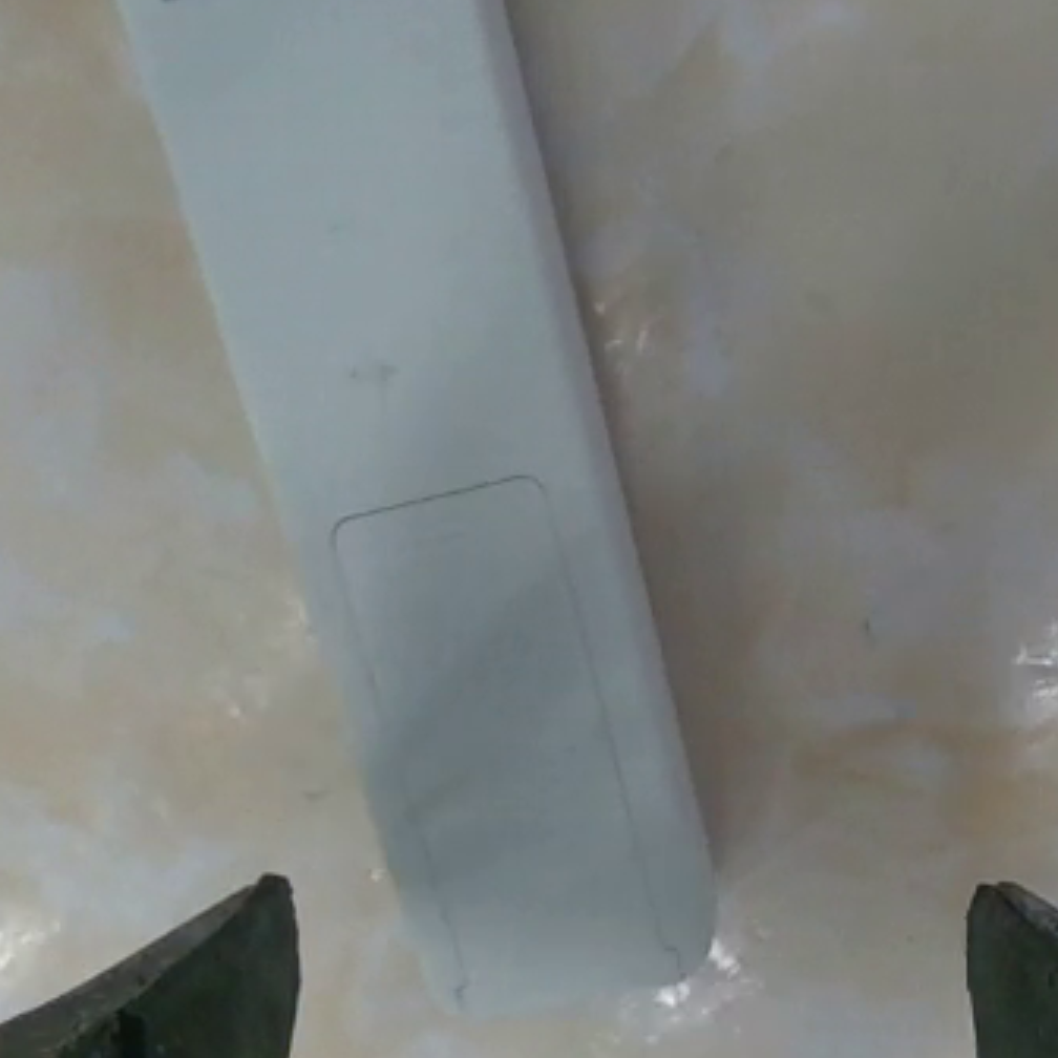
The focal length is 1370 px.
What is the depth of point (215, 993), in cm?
12.0
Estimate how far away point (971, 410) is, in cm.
15.9
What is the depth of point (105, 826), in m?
0.182
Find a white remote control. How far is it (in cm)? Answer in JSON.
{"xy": [335, 96], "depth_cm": 13.7}
